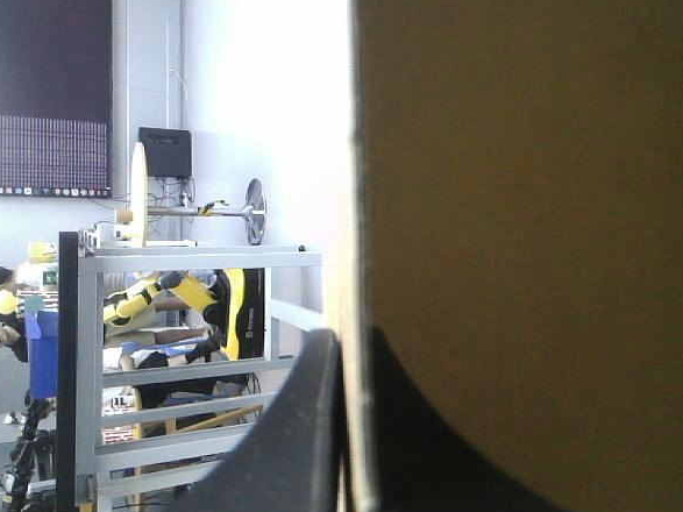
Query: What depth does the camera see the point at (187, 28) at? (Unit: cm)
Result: 528.8 centimeters
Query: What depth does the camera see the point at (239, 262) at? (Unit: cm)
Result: 188.8 centimeters
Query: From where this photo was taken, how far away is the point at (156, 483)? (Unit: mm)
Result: 1943 millimeters
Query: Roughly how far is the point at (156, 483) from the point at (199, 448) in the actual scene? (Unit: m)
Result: 0.227 meters
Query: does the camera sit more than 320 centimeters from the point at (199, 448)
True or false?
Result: false
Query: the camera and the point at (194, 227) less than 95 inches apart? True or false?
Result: false
